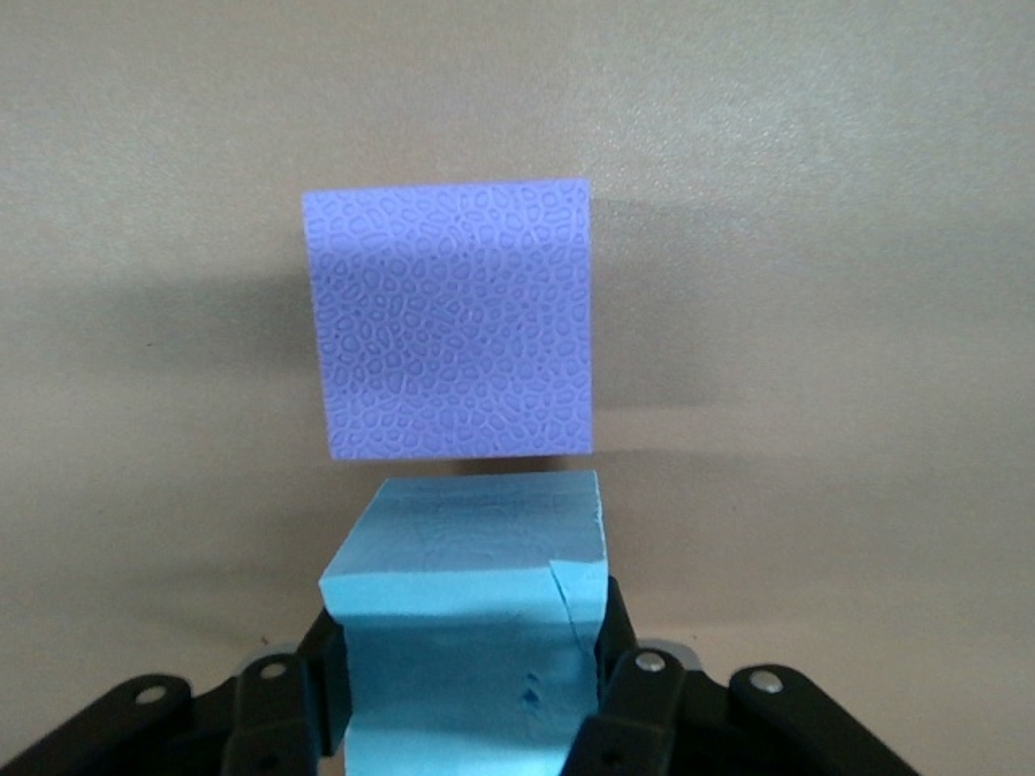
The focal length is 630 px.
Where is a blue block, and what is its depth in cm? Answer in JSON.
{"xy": [464, 586], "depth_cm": 12.9}
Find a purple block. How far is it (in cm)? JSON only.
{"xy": [450, 290], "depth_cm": 12.9}
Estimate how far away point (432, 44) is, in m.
0.174
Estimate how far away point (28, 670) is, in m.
0.230
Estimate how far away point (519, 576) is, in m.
0.129
